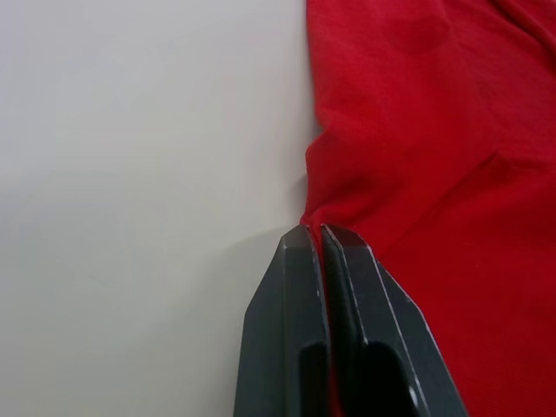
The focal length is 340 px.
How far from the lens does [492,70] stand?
0.541 ft

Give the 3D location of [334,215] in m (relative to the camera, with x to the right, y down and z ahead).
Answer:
(0.017, 0.002, 0.101)

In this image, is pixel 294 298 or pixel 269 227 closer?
pixel 294 298

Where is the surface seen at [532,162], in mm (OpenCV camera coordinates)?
(95, -17, 126)

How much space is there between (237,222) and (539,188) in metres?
0.106

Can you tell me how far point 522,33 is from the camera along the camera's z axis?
184 millimetres

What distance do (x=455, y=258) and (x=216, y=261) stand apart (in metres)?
0.073

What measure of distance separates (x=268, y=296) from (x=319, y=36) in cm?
12.9

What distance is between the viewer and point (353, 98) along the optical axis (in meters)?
0.123

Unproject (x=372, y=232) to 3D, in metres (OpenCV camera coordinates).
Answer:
(0.028, 0.007, 0.103)

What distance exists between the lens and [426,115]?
0.128 metres

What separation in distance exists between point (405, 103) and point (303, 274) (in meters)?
0.092

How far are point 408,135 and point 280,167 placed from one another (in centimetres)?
4.6

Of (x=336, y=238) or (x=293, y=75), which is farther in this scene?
(x=293, y=75)

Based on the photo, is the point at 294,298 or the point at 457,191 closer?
the point at 294,298

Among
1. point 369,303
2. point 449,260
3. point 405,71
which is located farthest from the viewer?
point 405,71

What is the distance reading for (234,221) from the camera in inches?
4.30

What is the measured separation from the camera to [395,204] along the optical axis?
10.6cm

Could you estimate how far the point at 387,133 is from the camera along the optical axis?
113 millimetres

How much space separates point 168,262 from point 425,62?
0.450 ft

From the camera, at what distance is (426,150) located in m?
0.117

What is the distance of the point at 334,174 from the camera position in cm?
10.4

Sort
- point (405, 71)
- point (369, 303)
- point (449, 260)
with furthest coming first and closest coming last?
1. point (405, 71)
2. point (449, 260)
3. point (369, 303)
